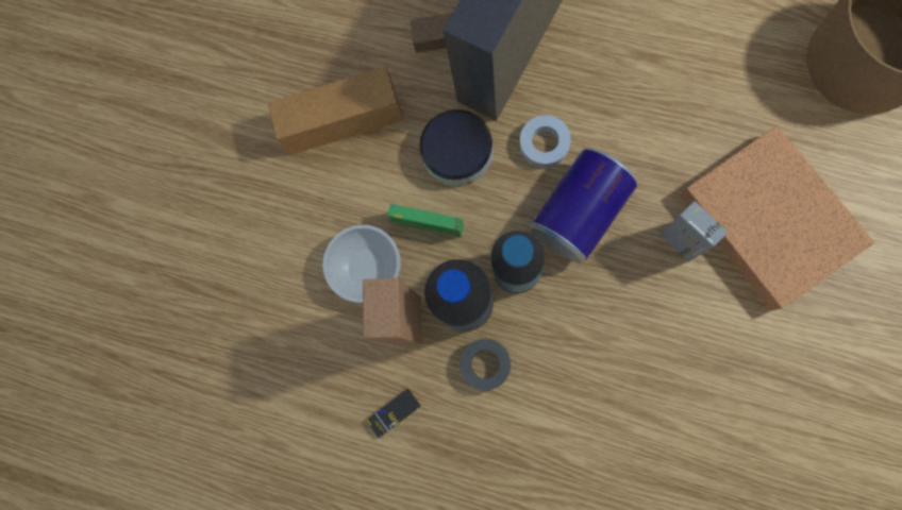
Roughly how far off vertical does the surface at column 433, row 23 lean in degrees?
Roughly 90°

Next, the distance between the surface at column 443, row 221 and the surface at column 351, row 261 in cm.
Roughly 12.5 cm

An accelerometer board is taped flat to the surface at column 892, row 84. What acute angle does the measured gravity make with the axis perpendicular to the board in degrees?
Roughly 89°

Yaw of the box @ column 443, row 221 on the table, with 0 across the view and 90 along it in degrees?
Roughly 13°

